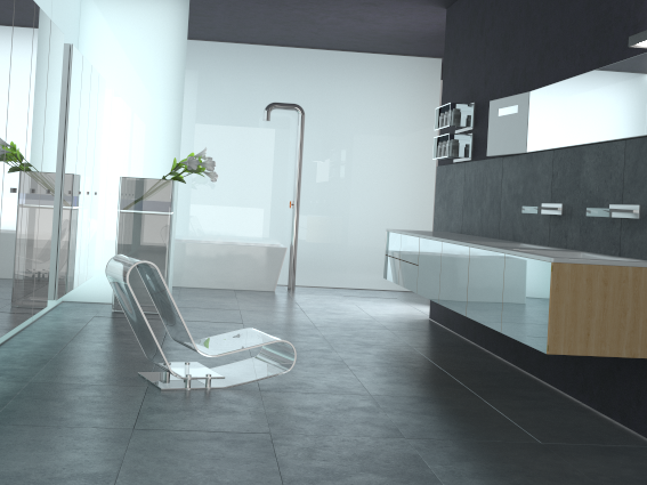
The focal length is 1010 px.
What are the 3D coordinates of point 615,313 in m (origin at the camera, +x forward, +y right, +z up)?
(5.92, 1.70, -0.41)

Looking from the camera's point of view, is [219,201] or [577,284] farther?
[219,201]

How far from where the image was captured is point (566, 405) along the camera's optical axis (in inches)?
284

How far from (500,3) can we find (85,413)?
600 cm

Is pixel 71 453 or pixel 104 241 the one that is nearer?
pixel 71 453

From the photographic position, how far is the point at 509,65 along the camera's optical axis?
9.48 m

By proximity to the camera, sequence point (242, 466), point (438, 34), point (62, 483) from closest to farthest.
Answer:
point (62, 483), point (242, 466), point (438, 34)

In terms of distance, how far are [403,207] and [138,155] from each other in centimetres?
552

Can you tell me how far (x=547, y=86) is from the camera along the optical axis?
825 cm

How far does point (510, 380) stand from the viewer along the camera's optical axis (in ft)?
26.7

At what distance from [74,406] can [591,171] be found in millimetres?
3894

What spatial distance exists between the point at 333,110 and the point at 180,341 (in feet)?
30.3

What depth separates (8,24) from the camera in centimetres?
597

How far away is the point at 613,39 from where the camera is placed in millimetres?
6999

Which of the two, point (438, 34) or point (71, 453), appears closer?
point (71, 453)

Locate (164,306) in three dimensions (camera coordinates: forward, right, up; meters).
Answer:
(7.15, -1.12, -0.45)

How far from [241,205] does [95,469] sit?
11170 mm

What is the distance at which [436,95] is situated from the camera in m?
16.2

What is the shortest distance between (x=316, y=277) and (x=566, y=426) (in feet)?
32.0

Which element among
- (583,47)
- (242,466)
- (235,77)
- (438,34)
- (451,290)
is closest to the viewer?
(242,466)

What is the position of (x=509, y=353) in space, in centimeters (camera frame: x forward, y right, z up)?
(909, 166, -98)

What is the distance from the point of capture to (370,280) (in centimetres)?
1617

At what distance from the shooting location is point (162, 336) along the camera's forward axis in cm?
954
